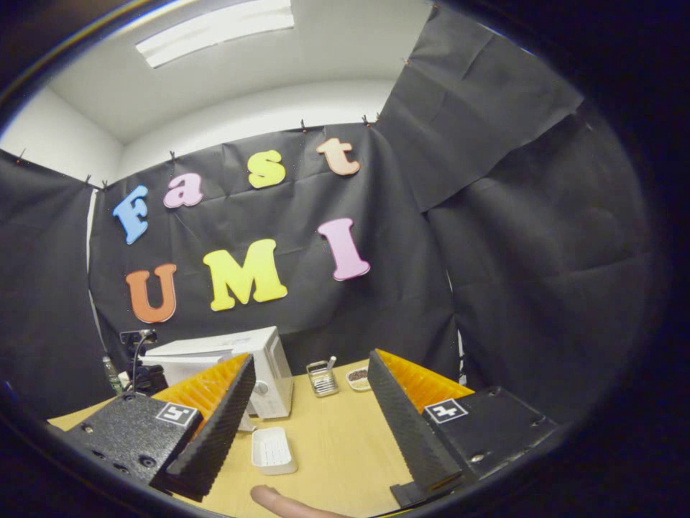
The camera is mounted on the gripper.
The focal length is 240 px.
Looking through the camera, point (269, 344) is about fifty-four centimetres away.
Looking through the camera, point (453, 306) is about one hundred two centimetres away.
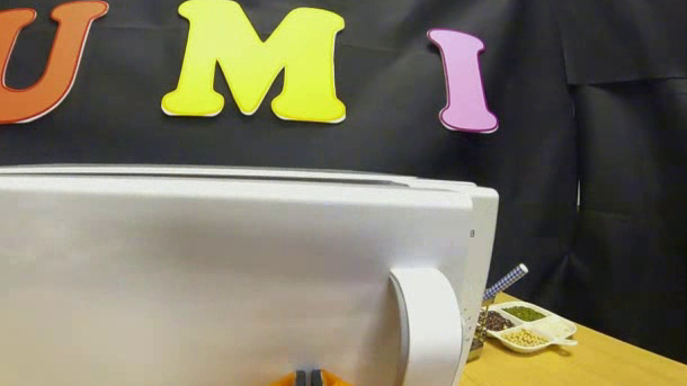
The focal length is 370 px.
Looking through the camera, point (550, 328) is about forty-two centimetres away.
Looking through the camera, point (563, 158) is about eighty-one centimetres away.
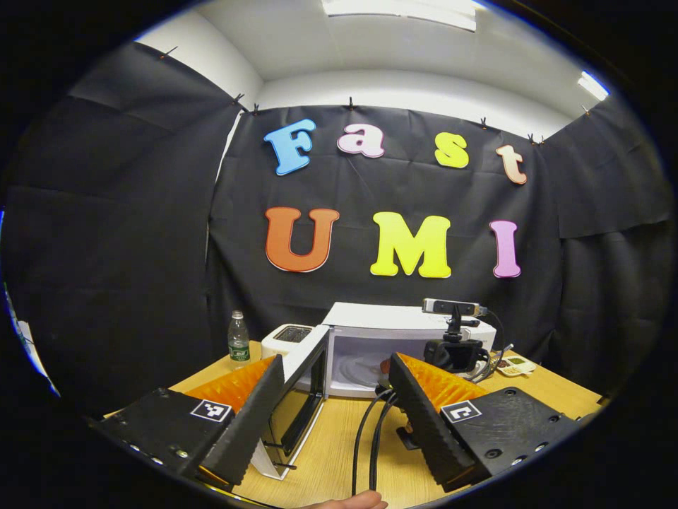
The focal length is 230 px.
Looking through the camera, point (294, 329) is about fifty-eight centimetres away.
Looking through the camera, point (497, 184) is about eighty-one centimetres away.
